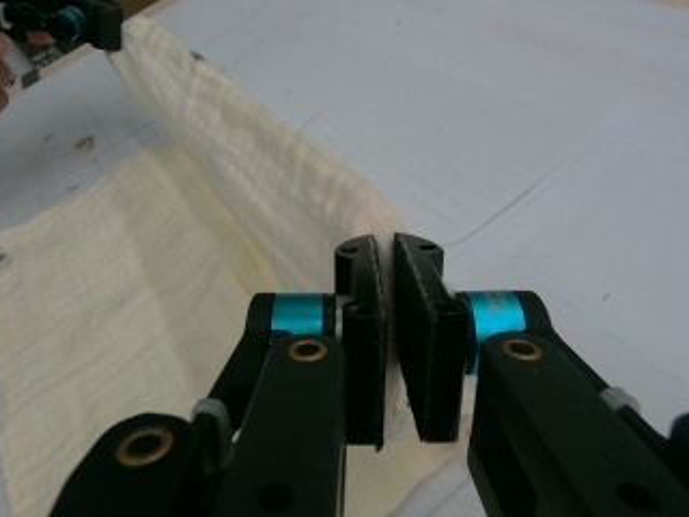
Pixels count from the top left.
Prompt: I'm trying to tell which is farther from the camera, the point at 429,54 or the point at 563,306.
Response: the point at 429,54

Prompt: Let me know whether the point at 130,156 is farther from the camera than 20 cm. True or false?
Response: true

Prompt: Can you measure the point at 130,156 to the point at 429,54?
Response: 22.5 cm

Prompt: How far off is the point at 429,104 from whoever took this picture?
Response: 28.4 cm

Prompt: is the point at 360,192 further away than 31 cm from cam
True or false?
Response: false

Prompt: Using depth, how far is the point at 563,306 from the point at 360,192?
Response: 9.7 cm

